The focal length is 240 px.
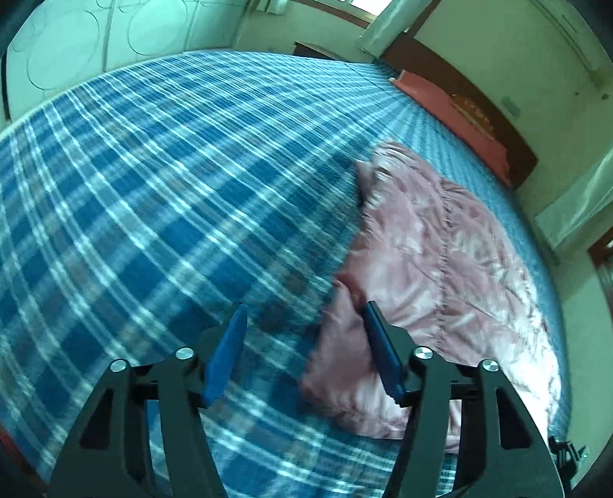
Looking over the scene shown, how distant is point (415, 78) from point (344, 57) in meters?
0.606

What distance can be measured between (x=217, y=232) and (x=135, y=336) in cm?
7.7

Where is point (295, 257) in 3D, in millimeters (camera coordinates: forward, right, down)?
(152, -7, 5)

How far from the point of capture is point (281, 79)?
32.9 centimetres

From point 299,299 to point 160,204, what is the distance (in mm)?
105

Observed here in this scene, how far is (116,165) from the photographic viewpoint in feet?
0.403

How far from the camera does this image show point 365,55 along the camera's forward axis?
1.314 metres

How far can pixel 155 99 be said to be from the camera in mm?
175

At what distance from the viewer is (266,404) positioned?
9.7 cm

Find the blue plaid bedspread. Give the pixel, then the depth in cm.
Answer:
(149, 190), 12.8 cm

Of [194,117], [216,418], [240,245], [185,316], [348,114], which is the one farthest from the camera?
[348,114]

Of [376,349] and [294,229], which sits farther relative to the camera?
[294,229]

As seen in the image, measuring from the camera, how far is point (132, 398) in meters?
0.050

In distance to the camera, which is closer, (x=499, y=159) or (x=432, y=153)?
(x=432, y=153)

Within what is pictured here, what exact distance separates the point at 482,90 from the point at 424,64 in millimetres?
487

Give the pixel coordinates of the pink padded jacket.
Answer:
(441, 275)

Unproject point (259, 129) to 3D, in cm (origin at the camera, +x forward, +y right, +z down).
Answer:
(21.6, -4.8, -12.0)

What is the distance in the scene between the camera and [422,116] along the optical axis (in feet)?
2.630

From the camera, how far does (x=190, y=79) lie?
0.221 m
